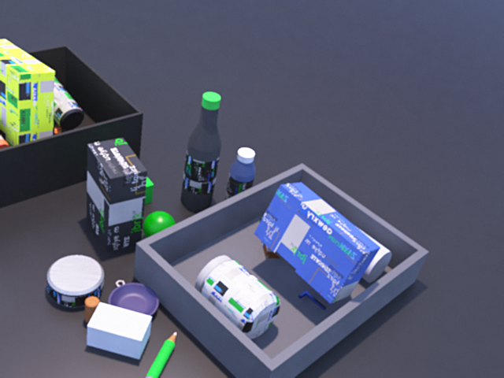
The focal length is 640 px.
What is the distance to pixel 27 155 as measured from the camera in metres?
1.100

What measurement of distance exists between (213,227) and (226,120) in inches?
16.58

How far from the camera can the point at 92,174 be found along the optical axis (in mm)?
1063

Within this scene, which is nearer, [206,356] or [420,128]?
[206,356]

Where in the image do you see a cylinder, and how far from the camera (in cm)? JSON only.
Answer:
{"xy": [90, 307], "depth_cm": 94.1}

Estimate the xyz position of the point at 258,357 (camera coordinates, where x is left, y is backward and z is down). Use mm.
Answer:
(-9, -877, 229)

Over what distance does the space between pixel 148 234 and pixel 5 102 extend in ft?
1.182

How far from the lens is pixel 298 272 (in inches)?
40.25

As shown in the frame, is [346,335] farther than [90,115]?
No

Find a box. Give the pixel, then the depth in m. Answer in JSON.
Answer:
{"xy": [24, 96], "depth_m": 1.115}

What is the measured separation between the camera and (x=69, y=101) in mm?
1263

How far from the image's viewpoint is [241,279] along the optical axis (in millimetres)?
972

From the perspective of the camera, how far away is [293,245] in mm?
1025

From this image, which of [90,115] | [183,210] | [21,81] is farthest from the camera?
[90,115]

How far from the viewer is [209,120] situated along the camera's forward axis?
1.104 m

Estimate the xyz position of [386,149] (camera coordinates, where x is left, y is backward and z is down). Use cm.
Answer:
(-31.3, -149.8, -9.3)

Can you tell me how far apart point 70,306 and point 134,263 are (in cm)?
13.8

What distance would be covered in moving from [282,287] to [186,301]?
197 millimetres

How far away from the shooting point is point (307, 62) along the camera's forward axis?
1786mm
